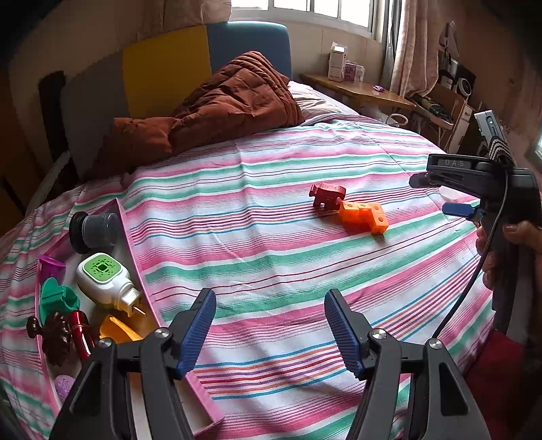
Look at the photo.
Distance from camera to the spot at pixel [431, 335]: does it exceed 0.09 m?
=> yes
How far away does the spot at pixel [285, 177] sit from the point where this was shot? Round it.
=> Somewhere near 32 cm.
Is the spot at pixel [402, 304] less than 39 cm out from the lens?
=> yes
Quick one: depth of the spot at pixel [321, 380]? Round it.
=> I'd estimate 14 cm.
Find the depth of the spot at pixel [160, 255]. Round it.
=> 21 cm.
